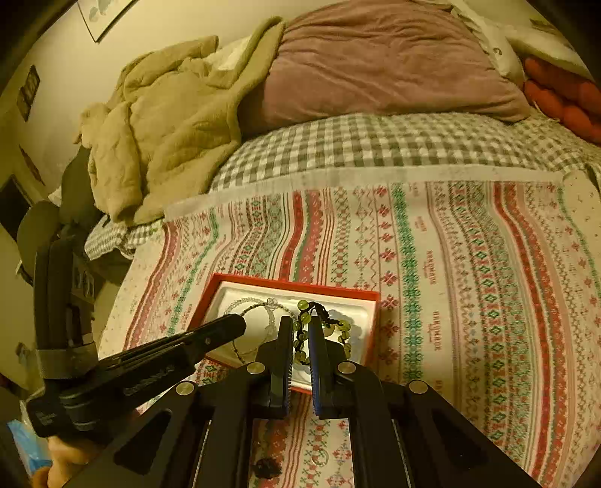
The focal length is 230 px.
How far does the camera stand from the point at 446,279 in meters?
0.217

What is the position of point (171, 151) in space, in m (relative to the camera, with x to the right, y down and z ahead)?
(-0.352, -0.303, 0.500)

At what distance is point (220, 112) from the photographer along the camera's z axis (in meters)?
0.442

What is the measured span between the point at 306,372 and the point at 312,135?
0.416 m

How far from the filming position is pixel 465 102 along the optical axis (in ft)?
1.127

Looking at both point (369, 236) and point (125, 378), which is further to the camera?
point (369, 236)

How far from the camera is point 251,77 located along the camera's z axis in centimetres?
44.0

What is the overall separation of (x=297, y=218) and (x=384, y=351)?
0.752 ft

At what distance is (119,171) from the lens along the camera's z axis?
1.558 feet

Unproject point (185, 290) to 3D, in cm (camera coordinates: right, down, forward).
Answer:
(-18.0, 4.1, 32.8)

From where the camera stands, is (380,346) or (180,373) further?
(380,346)

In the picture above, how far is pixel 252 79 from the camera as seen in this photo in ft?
1.427

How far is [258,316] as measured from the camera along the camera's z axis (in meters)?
0.228

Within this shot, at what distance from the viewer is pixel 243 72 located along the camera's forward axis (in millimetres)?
497

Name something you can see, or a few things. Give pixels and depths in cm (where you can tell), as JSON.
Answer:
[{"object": "green bead bracelet", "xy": [340, 325]}, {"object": "clear bead bracelet", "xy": [240, 306]}, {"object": "red box", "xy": [370, 295], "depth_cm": 19.2}]

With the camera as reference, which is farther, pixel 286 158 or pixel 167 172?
pixel 167 172

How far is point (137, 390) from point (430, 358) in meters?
0.229

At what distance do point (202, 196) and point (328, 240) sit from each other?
10.24 inches
